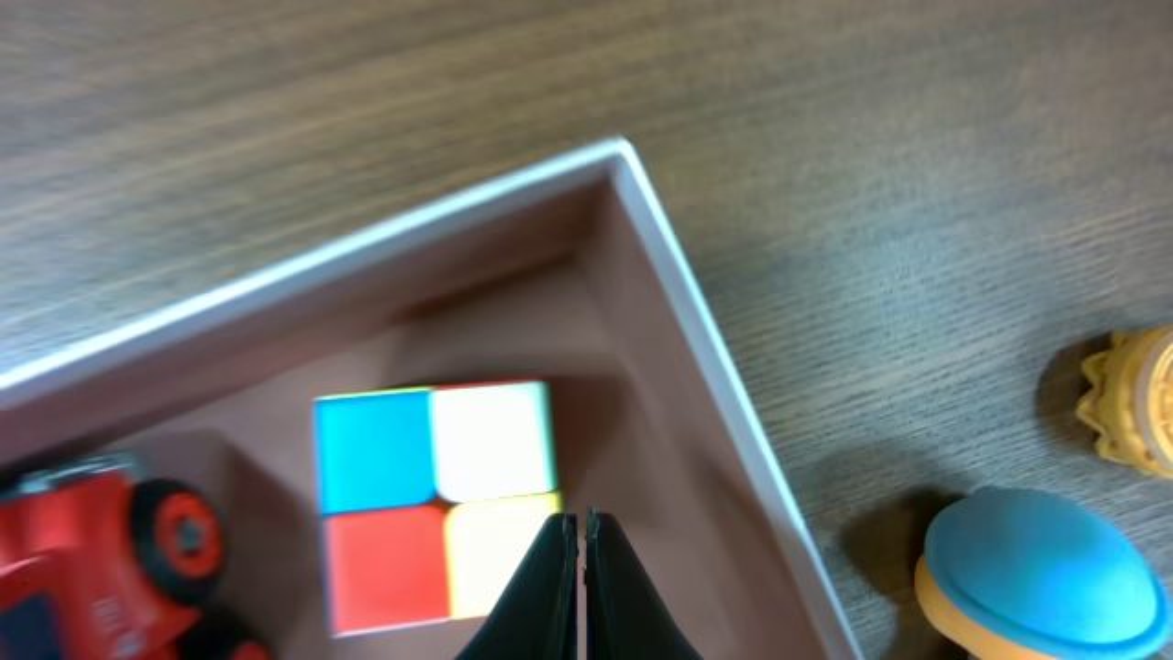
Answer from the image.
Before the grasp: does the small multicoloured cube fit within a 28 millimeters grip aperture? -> No.
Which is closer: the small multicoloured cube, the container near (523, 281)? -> The small multicoloured cube.
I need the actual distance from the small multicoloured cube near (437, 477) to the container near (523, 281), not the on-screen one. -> ~74 millimeters.
